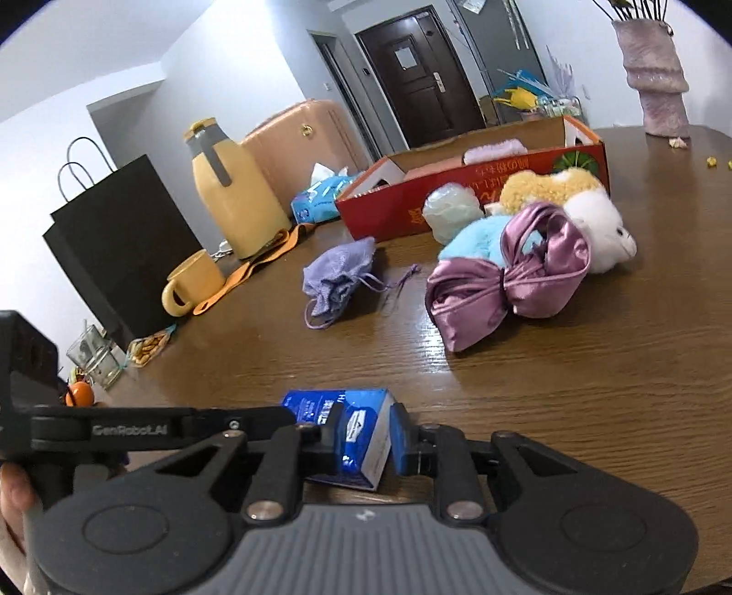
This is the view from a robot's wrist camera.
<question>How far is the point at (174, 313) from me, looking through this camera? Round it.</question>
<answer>53 cm.</answer>
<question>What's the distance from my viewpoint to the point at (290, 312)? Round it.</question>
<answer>38 cm.</answer>
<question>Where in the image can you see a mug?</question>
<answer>(192, 284)</answer>
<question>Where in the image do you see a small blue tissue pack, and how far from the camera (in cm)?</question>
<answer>(316, 405), 17 cm</answer>
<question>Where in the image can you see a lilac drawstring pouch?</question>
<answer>(336, 275)</answer>
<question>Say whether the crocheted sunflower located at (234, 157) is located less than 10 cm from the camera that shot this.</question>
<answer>Not in the image.</answer>
